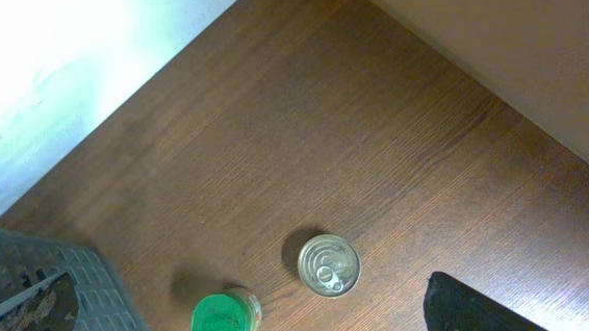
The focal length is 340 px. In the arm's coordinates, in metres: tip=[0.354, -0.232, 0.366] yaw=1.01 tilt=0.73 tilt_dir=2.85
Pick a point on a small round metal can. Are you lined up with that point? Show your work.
Small round metal can: at (329, 260)
Where the gripper would land if it went straight down: (318, 266)
Offset right in the image ~ 0.014 m
Offset up in the image ~ 0.006 m
Image right, in the arm's axes = (cos(yaw), sin(yaw)) = (cos(1.01), sin(1.01)) = (0.532, 0.847)
Image up, in the arm's axes = (-sin(yaw), cos(yaw)) = (-0.847, 0.532)
Move = offset right * image right + offset up * image up = 0.014 * (0.532, 0.847) + 0.006 * (-0.847, 0.532) = (0.002, 0.015) m
Target = tip + move = (0.354, -0.232) + (0.002, 0.015) = (0.356, -0.217) m
Length of the move = sqrt(0.002**2 + 0.015**2) = 0.015 m
Lined up (within 0.02 m)? 0.015 < 0.02, so yes
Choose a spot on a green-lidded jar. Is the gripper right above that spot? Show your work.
Green-lidded jar: at (227, 319)
Where the gripper would land if it went straight down: (318, 266)
Offset right in the image ~ -0.101 m
Offset up in the image ~ -0.057 m
Image right, in the arm's axes = (cos(yaw), sin(yaw)) = (cos(1.01), sin(1.01)) = (0.532, 0.847)
Image up, in the arm's axes = (-sin(yaw), cos(yaw)) = (-0.847, 0.532)
Move = offset right * image right + offset up * image up = -0.101 * (0.532, 0.847) + (-0.057) * (-0.847, 0.532) = (-0.005, -0.116) m
Target = tip + move = (0.354, -0.232) + (-0.005, -0.116) = (0.349, -0.348) m
Length of the move = sqrt((-0.005)**2 + (-0.116)**2) = 0.116 m
Lined up (within 0.02 m)? 0.116 >= 0.02, so no
